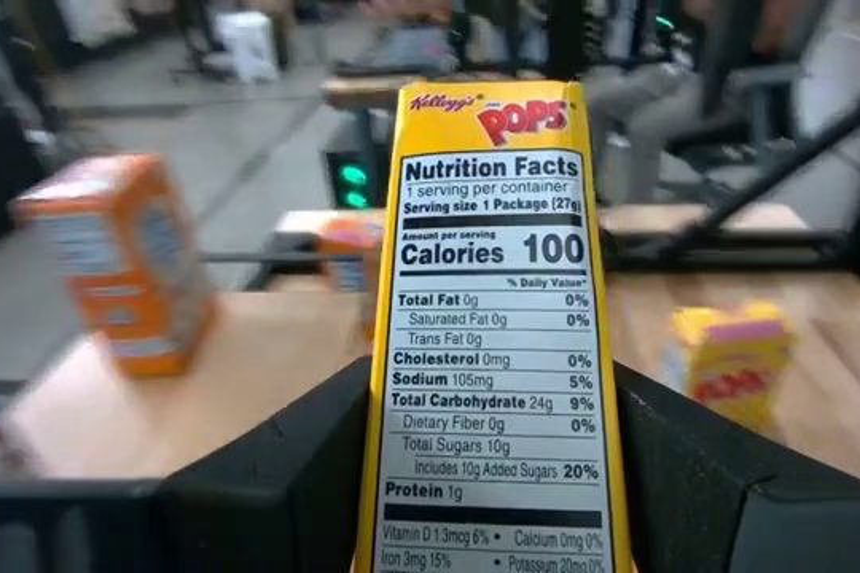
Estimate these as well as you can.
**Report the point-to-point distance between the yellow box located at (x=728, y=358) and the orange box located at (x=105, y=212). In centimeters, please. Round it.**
Best guess: 40 cm.

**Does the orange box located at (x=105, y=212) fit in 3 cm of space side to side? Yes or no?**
no

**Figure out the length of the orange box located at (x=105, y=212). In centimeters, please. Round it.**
I'd guess 13 cm.

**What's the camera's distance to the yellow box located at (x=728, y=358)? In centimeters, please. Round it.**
That's 37 cm.

